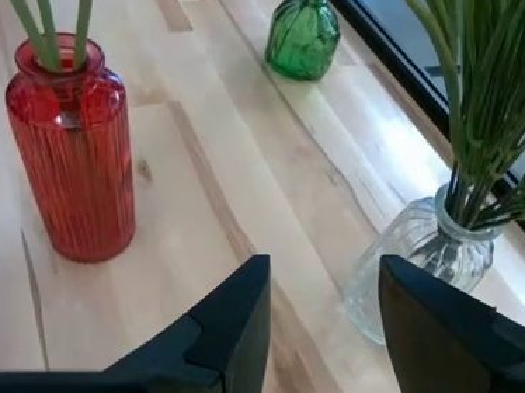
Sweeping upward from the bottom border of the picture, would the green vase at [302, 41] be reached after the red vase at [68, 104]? Yes
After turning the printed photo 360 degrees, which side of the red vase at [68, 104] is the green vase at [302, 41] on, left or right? Right
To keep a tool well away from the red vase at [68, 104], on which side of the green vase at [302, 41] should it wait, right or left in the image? Right
